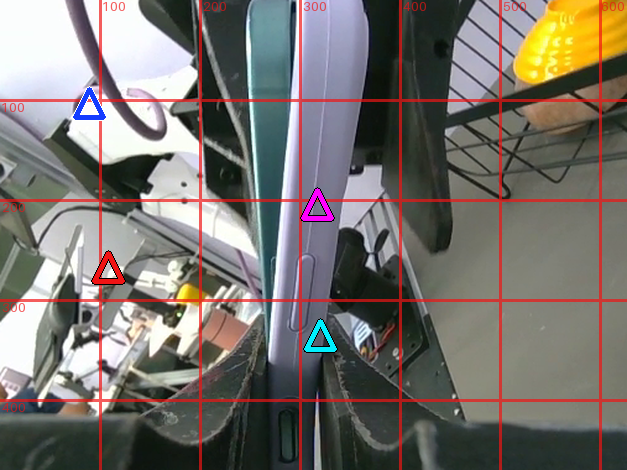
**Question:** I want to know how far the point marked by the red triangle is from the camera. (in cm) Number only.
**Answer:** 93.0

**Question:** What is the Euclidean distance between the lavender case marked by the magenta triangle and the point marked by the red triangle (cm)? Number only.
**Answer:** 93.0

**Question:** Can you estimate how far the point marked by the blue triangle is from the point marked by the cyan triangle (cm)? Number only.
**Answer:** 44.4

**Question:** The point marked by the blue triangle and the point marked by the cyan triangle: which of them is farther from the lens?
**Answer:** point marked by the blue triangle

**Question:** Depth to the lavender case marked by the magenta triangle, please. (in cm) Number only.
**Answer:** 9.3

